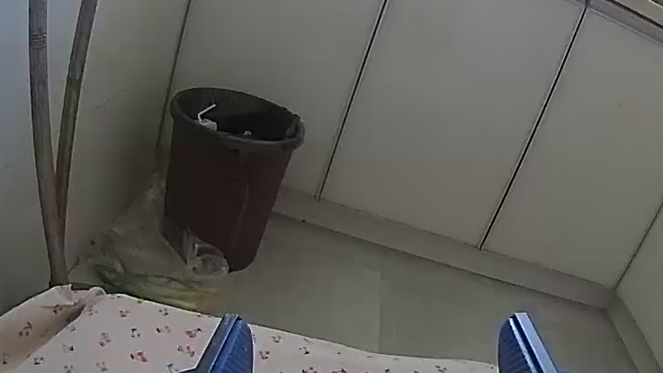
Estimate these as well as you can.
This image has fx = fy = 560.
Set the gripper width for the dark bin at 221,189: how wide is it?
Best guess: 0.211 metres.

Could you work out the distance between the dark bin at 221,189 and the cherry-print cloth at 66,359?
About 0.542 metres.

Looking at this photo, is the dark bin at 221,189 or the cherry-print cloth at 66,359 farther from where the picture was taken?
Probably the dark bin.

